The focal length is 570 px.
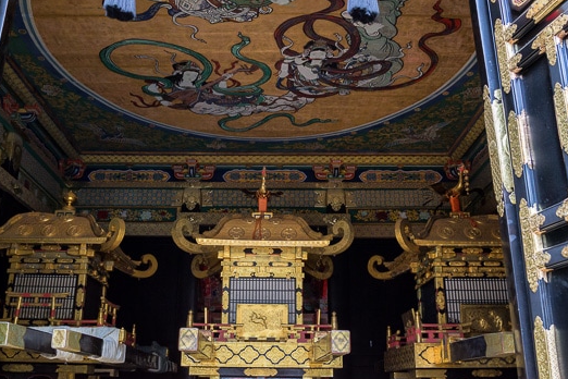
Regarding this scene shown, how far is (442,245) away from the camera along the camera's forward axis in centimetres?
651

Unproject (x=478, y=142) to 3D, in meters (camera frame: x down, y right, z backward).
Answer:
(-0.68, 2.79, -8.37)

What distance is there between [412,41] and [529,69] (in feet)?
9.98

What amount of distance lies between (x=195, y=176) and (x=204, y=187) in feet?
0.76

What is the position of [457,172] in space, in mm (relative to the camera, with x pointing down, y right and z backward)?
(-261, 2680, -8988)

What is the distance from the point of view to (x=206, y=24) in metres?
5.86

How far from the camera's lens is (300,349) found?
541 centimetres

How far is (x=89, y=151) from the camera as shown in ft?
29.7

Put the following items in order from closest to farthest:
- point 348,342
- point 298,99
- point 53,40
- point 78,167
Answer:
point 348,342 → point 53,40 → point 298,99 → point 78,167

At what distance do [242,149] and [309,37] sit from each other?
10.6ft

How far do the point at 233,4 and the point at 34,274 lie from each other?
144 inches

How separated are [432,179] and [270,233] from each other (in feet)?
13.0

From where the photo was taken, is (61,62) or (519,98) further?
(61,62)

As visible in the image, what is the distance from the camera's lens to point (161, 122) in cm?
811

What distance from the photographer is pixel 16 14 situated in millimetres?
5541

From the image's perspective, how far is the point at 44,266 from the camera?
250 inches

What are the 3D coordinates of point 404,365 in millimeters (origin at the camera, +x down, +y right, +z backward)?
(1837, 1254, -6043)

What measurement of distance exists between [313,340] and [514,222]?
2.59 meters

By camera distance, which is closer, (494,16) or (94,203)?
(494,16)

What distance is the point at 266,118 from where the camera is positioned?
26.4 feet

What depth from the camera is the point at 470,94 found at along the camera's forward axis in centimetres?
738

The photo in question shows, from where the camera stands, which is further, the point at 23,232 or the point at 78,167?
the point at 78,167

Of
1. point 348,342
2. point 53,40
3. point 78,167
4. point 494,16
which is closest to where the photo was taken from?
point 494,16
